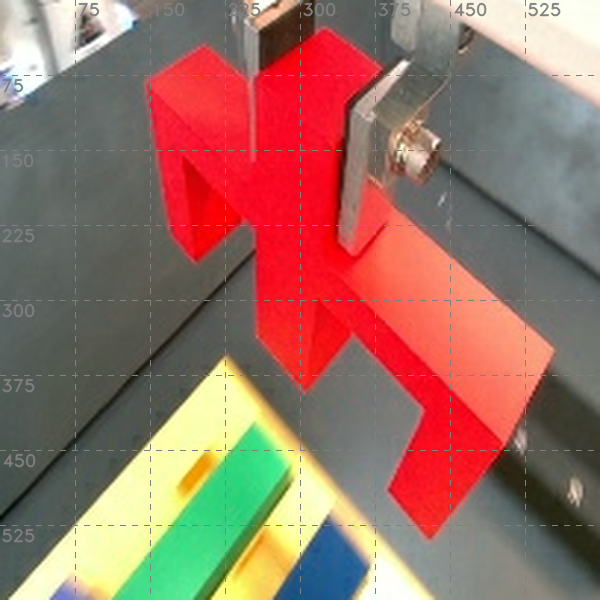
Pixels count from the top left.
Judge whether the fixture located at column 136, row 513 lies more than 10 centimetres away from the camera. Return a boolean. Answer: true
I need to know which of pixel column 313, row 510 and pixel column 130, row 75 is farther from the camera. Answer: Depth comparison of pixel column 313, row 510 and pixel column 130, row 75: the farther is pixel column 130, row 75.
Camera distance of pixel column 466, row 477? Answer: From the viewpoint of this photo, pixel column 466, row 477 is 14.4 centimetres away.
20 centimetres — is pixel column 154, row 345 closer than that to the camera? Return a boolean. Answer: false
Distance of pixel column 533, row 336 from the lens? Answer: The distance between the lens and pixel column 533, row 336 is 14.1 centimetres.
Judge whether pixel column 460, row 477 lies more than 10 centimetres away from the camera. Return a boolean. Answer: true
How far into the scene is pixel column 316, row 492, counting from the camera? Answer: From the viewpoint of this photo, pixel column 316, row 492 is 35.1 centimetres away.
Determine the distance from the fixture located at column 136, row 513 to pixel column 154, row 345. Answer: Measured in 3D, the distance from the fixture located at column 136, row 513 to pixel column 154, row 345 is 14.1 centimetres.
